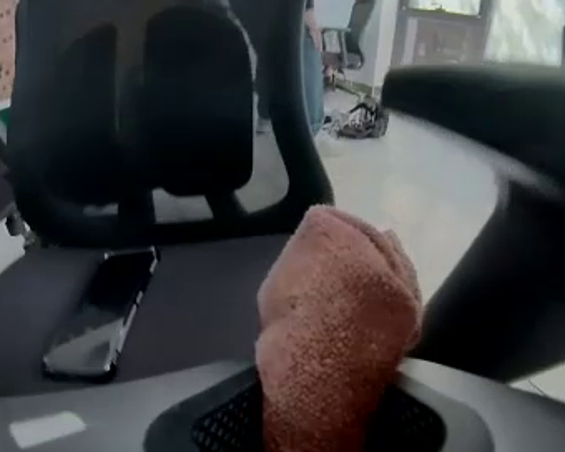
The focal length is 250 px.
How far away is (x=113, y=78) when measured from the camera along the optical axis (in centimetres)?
26.7

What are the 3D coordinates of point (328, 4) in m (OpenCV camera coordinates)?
(0.411, -2.457, 2.207)

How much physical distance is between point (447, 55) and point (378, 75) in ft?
2.636

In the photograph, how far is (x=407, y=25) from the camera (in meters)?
2.135

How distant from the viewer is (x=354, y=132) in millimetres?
1516

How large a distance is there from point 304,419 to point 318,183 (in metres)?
0.256

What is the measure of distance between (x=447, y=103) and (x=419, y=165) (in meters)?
1.476

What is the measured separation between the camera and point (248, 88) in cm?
26.6

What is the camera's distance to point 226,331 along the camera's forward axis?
0.649ft

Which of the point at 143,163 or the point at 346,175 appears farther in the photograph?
the point at 346,175

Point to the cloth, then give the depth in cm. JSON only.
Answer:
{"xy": [329, 364], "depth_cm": 6.3}

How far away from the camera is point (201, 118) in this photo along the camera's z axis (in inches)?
11.03

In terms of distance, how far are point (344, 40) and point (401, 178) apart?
65.46 inches

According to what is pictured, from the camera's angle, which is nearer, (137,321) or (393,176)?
(137,321)

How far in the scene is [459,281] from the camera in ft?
0.240

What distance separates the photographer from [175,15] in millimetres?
251

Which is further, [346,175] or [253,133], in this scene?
[346,175]

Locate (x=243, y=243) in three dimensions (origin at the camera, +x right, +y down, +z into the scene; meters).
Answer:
(-0.047, 0.021, 0.302)
